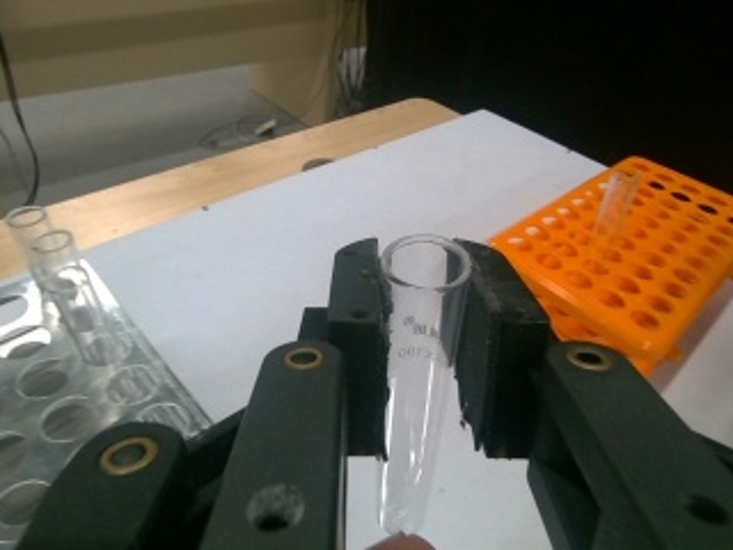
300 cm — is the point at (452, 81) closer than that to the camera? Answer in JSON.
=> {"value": true}
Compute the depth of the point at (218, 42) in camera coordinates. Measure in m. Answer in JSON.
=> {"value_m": 1.556}
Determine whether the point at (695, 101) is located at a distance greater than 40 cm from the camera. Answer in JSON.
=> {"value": true}
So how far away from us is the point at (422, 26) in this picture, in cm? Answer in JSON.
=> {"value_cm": 137.3}
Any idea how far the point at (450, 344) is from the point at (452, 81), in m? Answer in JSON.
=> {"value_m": 1.497}
